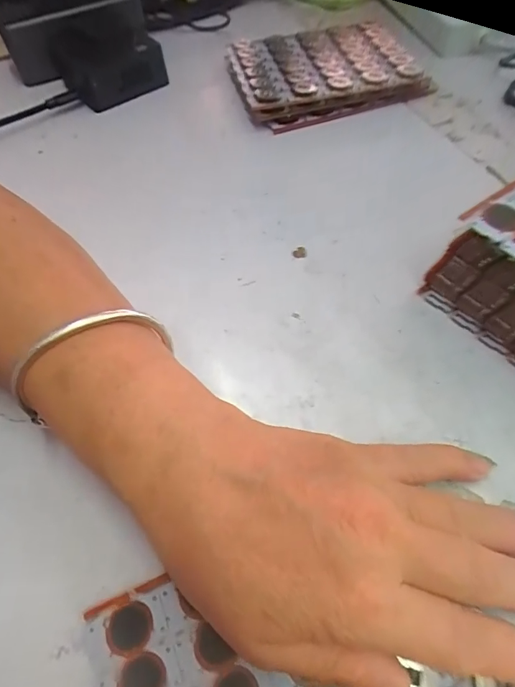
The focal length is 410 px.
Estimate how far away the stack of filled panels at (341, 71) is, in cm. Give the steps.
Endpoints: (238, 93), (408, 50)
Physical size ≈ 15.4 cm
Size in pixels = √((408 − 238)² + (93 − 50)²) = 175 px
Distance from the camera = focal length × physical size ÷ size in pixels = 410 × 15.4 ÷ 175 = 36.1 cm
